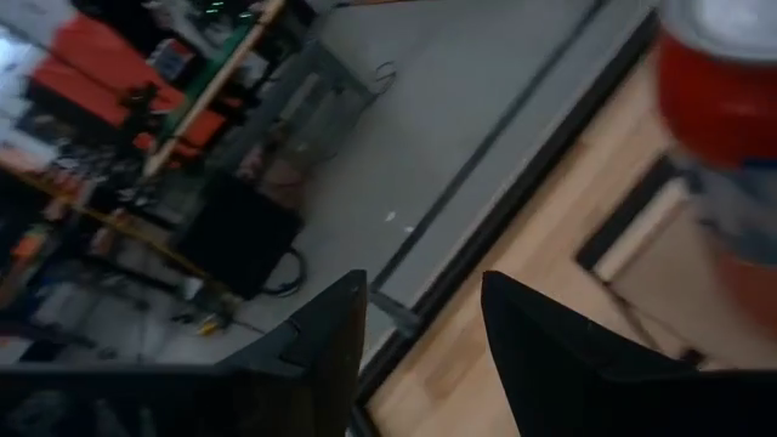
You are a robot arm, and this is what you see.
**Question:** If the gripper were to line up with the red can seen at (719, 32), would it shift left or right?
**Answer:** right

